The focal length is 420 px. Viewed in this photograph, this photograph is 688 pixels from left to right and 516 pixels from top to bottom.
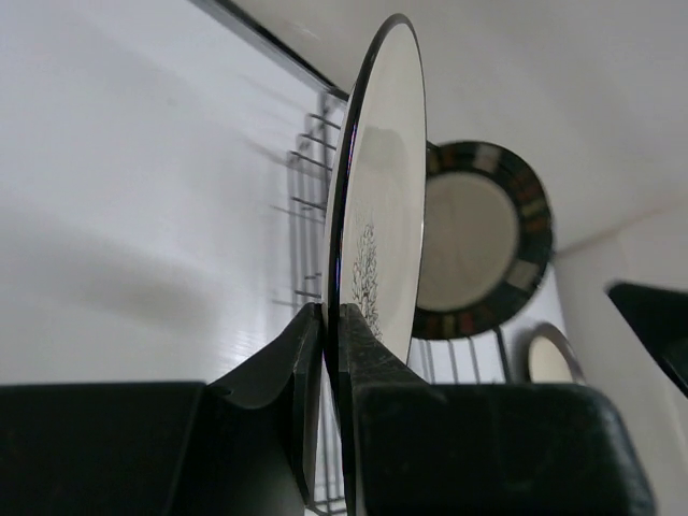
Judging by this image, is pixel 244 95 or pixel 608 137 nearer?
pixel 244 95

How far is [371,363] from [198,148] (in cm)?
39.7

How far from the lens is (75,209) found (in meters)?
0.329

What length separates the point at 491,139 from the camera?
71.8 cm

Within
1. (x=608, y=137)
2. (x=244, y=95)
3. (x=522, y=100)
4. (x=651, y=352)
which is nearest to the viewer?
(x=651, y=352)

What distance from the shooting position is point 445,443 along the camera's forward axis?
1.23 inches

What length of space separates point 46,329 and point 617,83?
0.760 meters

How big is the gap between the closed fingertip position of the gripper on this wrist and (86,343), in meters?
0.243

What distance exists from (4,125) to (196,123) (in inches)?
6.42

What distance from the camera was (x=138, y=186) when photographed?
370 mm

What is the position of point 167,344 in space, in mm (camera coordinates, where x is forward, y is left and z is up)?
(340, 146, -65)

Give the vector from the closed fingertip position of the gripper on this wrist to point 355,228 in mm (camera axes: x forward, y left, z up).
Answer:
(15, -9, 30)

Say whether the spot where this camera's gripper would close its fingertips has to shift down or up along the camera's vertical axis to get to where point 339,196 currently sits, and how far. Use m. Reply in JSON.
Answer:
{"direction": "up", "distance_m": 0.037}

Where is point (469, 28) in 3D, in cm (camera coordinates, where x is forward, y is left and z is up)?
(55.1, -16.2, 31.1)

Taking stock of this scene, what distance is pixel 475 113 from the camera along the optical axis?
2.201 feet

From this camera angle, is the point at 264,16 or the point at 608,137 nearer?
the point at 264,16

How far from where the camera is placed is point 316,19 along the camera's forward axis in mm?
548

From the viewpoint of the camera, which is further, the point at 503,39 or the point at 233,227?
the point at 503,39

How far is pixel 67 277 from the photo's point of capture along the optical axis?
1.014 feet

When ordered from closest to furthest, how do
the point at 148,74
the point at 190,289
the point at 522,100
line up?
the point at 190,289, the point at 148,74, the point at 522,100

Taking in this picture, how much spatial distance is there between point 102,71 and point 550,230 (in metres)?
0.445

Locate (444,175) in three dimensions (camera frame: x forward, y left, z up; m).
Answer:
(0.472, -0.109, 0.099)

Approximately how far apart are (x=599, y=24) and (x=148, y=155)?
576 millimetres

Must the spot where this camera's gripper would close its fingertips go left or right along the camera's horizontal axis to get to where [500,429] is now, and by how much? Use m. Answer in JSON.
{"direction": "right", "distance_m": 0.017}

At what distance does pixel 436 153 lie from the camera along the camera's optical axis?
0.483 meters

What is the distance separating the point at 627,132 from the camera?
698mm

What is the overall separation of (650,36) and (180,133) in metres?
0.613
